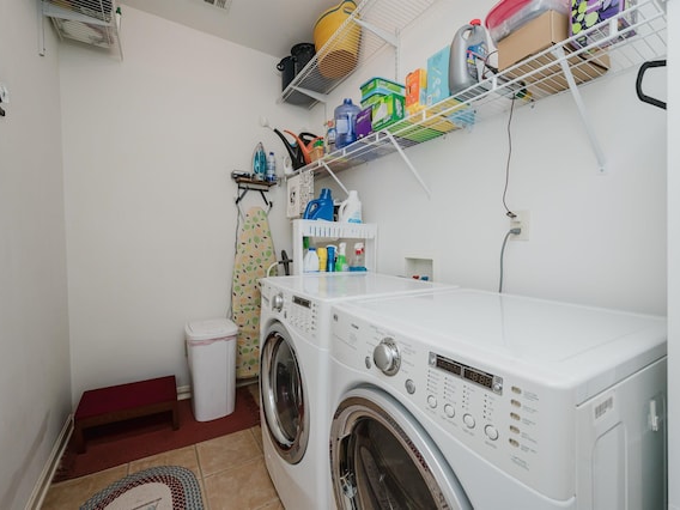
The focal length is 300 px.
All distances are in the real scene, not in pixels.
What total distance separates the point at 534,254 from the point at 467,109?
0.66m

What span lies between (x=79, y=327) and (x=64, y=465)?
31.5 inches

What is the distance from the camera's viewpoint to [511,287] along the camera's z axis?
1246 millimetres

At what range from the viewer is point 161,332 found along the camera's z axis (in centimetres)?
229

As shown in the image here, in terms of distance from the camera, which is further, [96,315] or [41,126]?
[96,315]

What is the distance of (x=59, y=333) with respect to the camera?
181 cm

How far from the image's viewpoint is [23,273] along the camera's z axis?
52.7 inches

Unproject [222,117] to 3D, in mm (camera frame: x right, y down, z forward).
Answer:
(-951, -1115, 2476)

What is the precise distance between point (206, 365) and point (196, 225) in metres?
1.06

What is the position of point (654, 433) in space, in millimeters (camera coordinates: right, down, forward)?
(663, 377, 619)

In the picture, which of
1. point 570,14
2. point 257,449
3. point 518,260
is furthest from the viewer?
point 257,449

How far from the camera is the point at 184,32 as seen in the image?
2325 millimetres

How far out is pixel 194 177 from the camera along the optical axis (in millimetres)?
2383

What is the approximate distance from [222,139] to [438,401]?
2.53 meters

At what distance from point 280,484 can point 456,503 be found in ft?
3.54

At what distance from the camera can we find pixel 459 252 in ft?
4.83

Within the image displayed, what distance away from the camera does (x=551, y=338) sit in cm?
64

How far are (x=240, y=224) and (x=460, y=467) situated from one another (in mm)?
2375

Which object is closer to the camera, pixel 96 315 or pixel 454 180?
pixel 454 180

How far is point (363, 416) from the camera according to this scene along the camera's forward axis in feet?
2.61

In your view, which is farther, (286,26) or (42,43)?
(286,26)

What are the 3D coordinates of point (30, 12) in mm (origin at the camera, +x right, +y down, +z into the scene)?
(-1538, -1209, 1544)

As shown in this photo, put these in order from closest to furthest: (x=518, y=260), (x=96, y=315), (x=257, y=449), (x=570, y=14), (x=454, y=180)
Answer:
(x=570, y=14) < (x=518, y=260) < (x=454, y=180) < (x=257, y=449) < (x=96, y=315)
